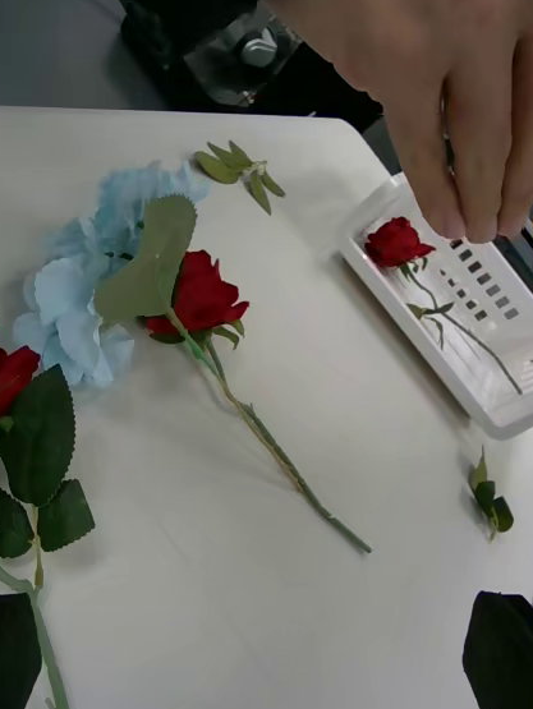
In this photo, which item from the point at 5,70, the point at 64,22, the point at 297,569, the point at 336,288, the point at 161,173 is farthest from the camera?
the point at 64,22

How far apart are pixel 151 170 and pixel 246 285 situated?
232 millimetres

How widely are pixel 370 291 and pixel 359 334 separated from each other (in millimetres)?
102

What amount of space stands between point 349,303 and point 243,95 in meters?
1.901

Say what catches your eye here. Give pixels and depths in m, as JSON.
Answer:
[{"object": "red rose", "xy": [398, 242], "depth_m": 0.707}]

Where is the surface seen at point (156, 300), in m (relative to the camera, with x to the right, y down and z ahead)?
(-0.074, -0.036, 0.336)

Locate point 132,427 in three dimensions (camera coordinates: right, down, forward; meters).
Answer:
(-0.097, 0.053, 0.360)

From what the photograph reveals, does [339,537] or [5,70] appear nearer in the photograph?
[339,537]

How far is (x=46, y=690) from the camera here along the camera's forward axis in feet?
0.823

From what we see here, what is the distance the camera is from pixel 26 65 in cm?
173.1

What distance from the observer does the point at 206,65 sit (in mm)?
2118

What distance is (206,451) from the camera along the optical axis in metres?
0.392

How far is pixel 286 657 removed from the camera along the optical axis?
1.140 ft

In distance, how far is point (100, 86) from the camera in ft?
6.372

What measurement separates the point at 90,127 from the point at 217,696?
19.84 inches

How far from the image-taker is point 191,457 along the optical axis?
1.247 ft

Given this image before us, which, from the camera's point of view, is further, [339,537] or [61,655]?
[339,537]

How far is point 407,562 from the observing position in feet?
1.567
